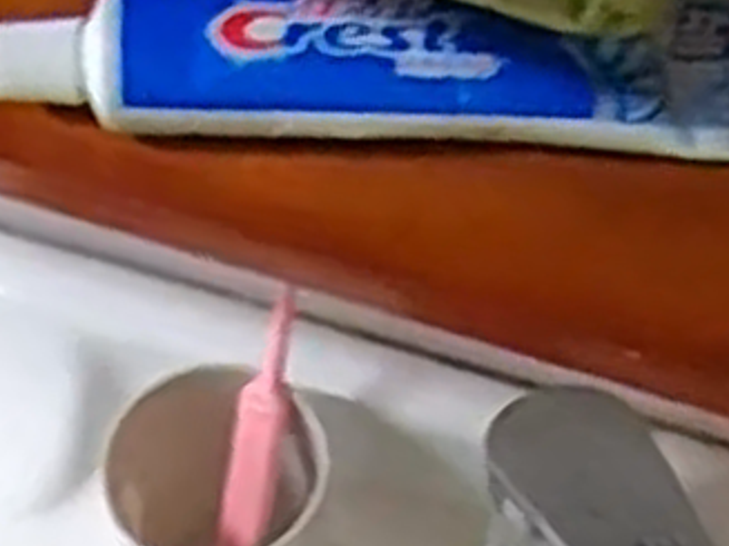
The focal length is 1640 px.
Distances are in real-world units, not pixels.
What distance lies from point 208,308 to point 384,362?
69mm

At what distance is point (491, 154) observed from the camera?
326 mm

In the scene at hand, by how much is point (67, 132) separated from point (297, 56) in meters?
0.050

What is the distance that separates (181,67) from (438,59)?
0.050 m

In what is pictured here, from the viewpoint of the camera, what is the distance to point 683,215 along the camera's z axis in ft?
1.057

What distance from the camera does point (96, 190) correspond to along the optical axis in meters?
0.340

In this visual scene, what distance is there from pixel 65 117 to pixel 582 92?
0.103m

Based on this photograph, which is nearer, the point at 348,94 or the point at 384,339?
the point at 348,94

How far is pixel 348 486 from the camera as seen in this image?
61.1cm

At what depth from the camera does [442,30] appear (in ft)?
1.069

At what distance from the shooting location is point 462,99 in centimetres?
32.3

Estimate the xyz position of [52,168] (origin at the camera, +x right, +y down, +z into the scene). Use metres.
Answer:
(-0.063, -0.021, 0.339)

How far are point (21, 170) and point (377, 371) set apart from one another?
10.16 inches

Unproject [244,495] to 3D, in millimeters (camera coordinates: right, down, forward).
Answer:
(-41, 76, 558)

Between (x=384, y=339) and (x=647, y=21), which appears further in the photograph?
(x=384, y=339)

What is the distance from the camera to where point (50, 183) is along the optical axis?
1.120ft

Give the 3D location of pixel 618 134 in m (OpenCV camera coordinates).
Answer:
(0.051, -0.028, 0.326)

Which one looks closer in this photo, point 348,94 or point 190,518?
point 348,94

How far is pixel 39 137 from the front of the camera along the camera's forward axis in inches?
13.22

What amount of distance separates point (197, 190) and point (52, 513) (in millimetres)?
321

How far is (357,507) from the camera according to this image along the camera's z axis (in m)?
0.612
